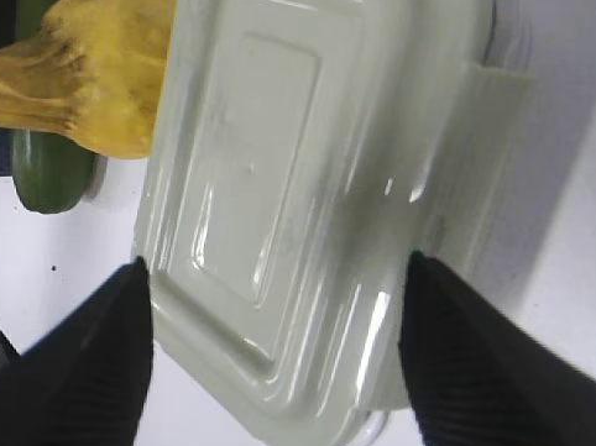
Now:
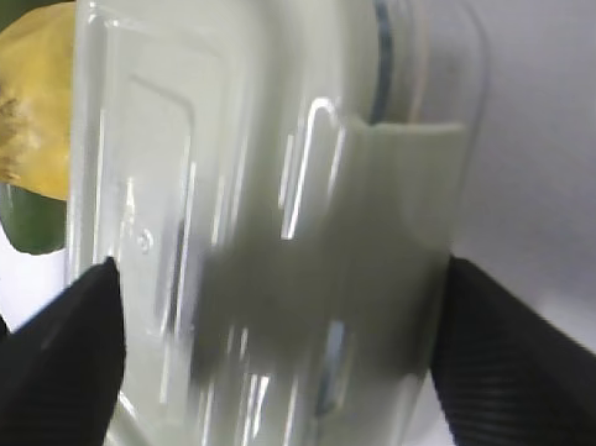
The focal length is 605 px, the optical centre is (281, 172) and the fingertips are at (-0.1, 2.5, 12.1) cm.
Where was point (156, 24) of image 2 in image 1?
out of view
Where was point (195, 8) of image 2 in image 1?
out of view
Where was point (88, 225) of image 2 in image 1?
[181, 160]
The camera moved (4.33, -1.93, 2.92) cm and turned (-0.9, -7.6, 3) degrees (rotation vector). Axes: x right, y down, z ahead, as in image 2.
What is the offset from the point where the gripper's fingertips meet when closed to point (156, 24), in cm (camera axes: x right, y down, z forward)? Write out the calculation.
In image 1: out of view, so can't triangulate
Depth ≈ 11.8 cm
Right of the camera = (x − centre x) × depth ÷ focal length = (156 − 281) × 11.8 ÷ 605 = -2.4 cm
Down from the camera = (y − centre y) × depth ÷ focal length = (24 − 172) × 11.8 ÷ 605 = -2.9 cm
Offset = (right, down, depth) − fingertips = (-2.4, -2.9, 11.8) − (-0.1, 2.5, 12.1) = (-2.3, -5.4, -0.3) cm
Would closing now pinch that exact spot? no
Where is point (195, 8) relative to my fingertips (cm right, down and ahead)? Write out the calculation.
In image 1: out of view, so can't triangulate
Depth ≈ 10.7 cm
Right of the camera = (x − centre x) × depth ÷ focal length = (195 − 281) × 10.7 ÷ 605 = -1.5 cm
Down from the camera = (y − centre y) × depth ÷ focal length = (8 − 172) × 10.7 ÷ 605 = -2.9 cm
Offset = (right, down, depth) − fingertips = (-1.5, -2.9, 10.7) − (-0.1, 2.5, 12.1) = (-1.4, -5.4, -1.4) cm
Would closing now pinch that exact spot? no
